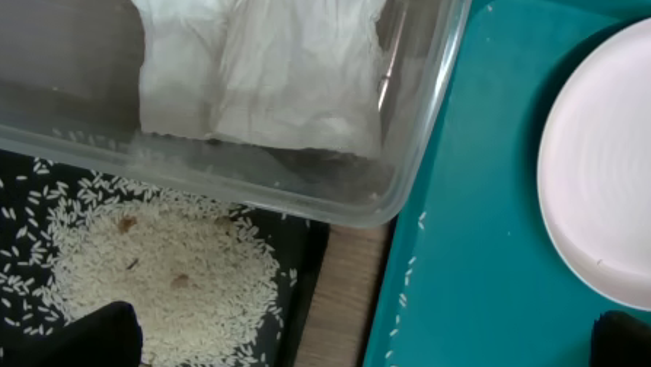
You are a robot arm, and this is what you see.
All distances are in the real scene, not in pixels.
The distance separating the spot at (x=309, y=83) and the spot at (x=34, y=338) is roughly 9.5 in.
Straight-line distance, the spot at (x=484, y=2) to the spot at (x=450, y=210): 5.1 in.
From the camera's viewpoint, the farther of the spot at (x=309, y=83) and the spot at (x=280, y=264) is the spot at (x=280, y=264).
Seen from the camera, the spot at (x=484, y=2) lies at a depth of 10.7 in.
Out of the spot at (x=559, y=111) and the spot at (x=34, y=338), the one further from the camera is the spot at (x=34, y=338).
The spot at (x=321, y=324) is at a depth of 12.4 in.
